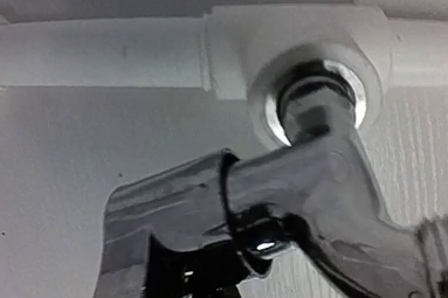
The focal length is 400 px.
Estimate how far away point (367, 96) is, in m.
0.102
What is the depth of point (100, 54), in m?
0.133
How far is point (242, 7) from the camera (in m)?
0.135
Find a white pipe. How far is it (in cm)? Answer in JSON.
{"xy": [91, 53], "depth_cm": 13.4}
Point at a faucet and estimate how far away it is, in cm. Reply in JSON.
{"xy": [328, 216], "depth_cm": 7.3}
